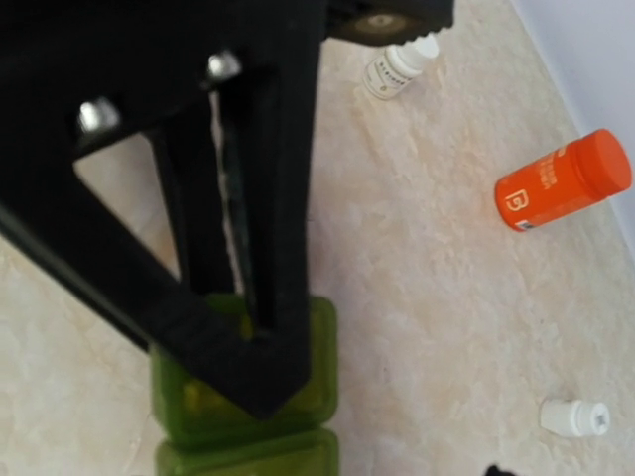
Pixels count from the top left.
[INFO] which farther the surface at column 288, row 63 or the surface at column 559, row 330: The surface at column 559, row 330.
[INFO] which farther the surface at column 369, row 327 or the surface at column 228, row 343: The surface at column 369, row 327.
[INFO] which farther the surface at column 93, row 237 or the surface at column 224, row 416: The surface at column 224, row 416.
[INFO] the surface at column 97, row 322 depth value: 244mm.
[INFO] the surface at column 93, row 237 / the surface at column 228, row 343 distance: 31mm.
